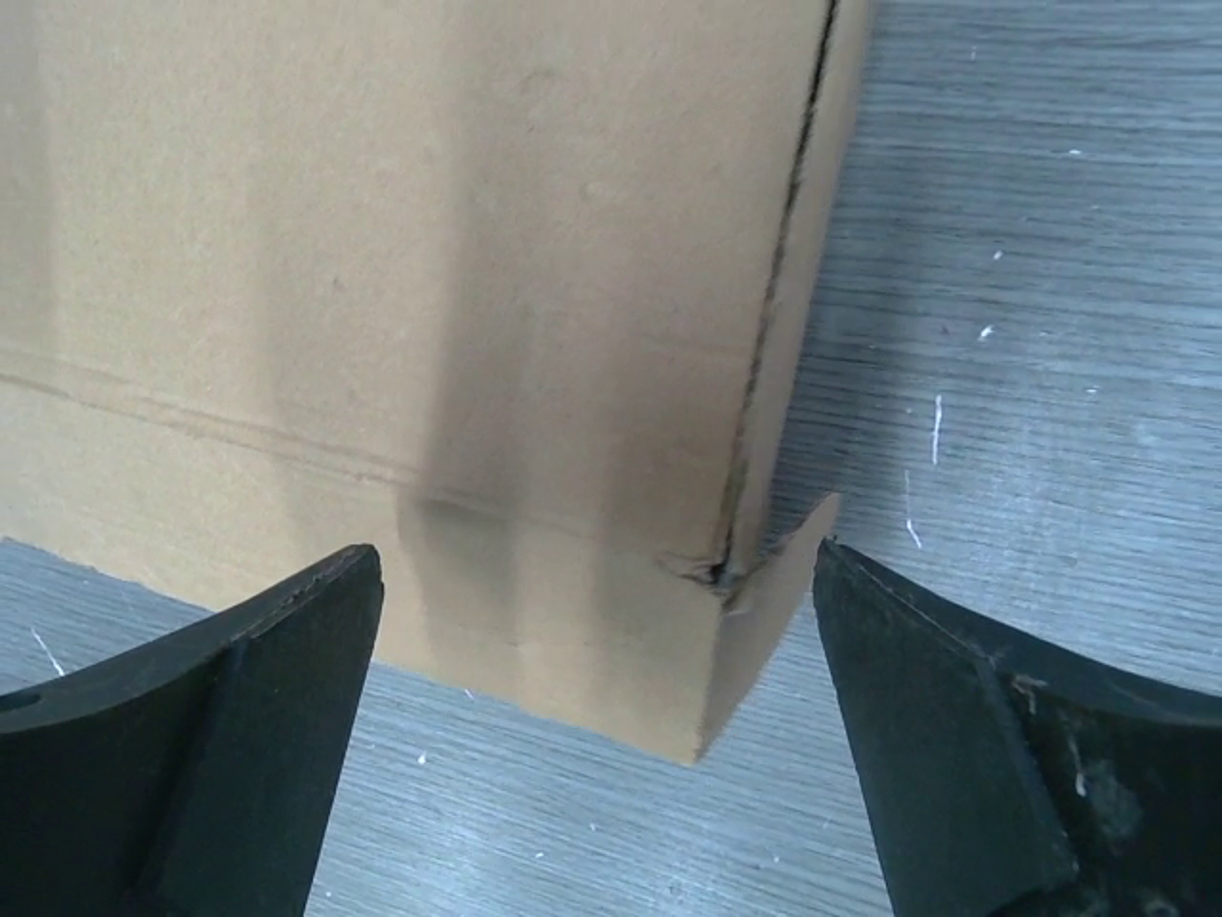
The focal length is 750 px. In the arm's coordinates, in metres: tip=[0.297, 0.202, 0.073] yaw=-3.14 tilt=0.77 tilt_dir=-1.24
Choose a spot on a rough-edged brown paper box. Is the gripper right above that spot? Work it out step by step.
Rough-edged brown paper box: at (440, 281)
Where the gripper would land: (589, 557)
Error right in the picture ≈ -0.029 m
Error up in the picture ≈ 0.053 m
Picture right, in the arm's axes = (cos(yaw), sin(yaw)) = (cos(-3.14), sin(-3.14)) = (-1.000, -0.002)
Picture up, in the arm's axes = (-sin(yaw), cos(yaw)) = (0.002, -1.000)
Move = error right × picture right + error up × picture up = -0.029 × (-1.000, -0.002) + 0.053 × (0.002, -1.000) = (0.029, -0.053) m
Goal = tip + move = (0.297, 0.202) + (0.029, -0.053) = (0.326, 0.149) m
Length of the move = √(0.029² + (-0.053)²) = 0.060 m
Lined up (within 0.02 m)? 0.060 ≥ 0.02, so no
